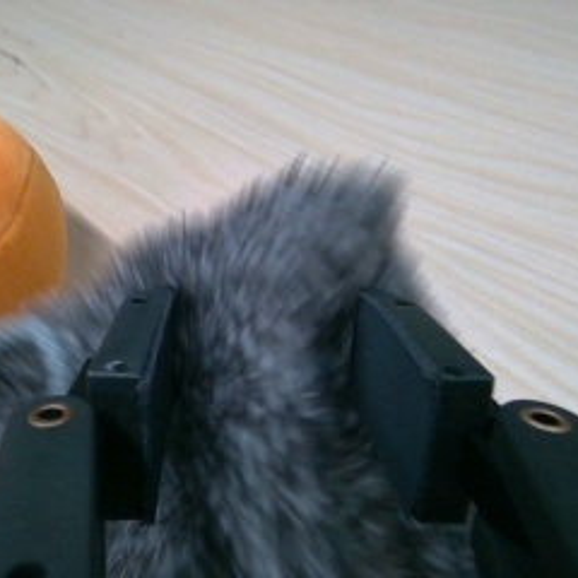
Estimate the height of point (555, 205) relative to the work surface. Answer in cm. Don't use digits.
Zero centimetres
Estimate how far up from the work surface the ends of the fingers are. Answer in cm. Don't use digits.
Seven centimetres
